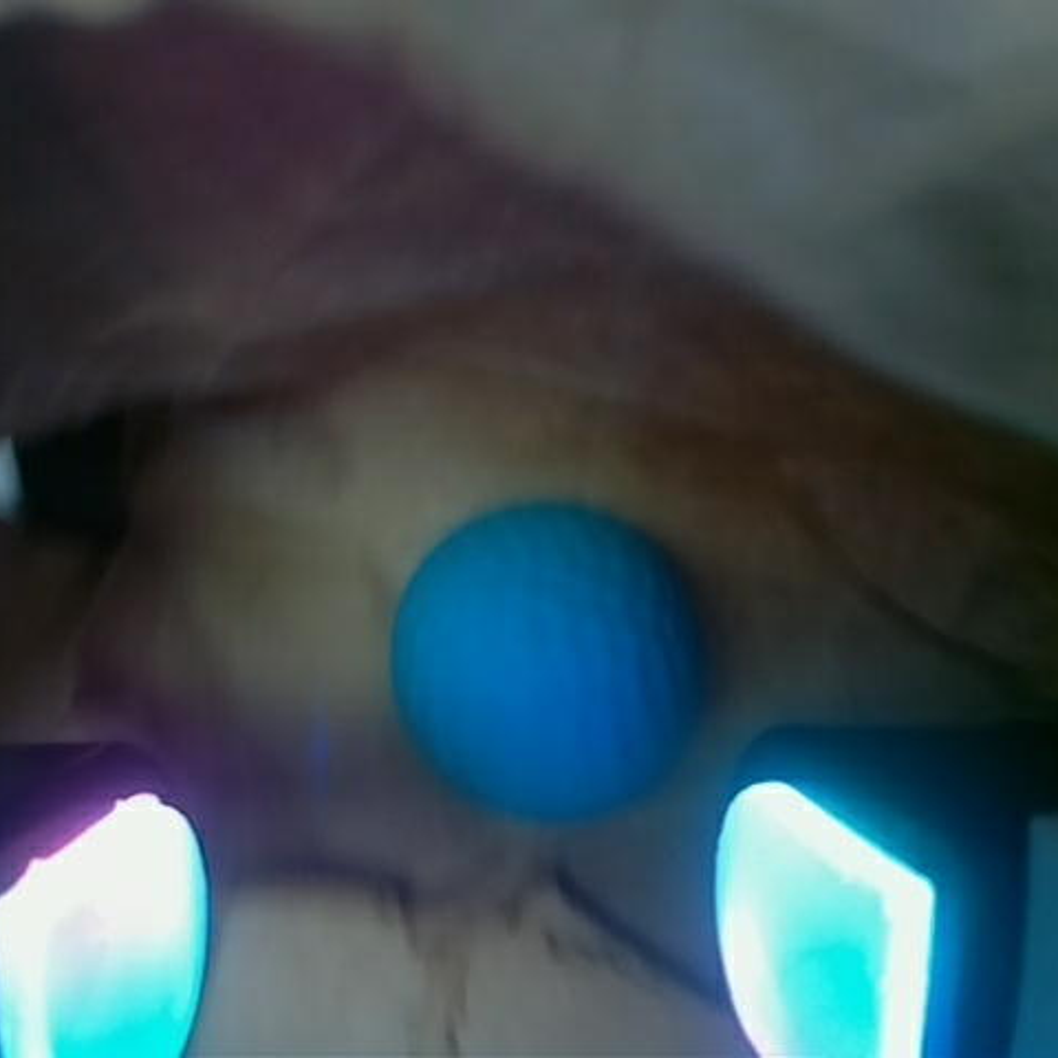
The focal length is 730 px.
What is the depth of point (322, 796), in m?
0.11
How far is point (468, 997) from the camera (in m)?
0.10
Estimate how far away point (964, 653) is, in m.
0.10
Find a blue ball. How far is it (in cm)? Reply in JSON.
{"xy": [547, 664], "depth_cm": 8.7}
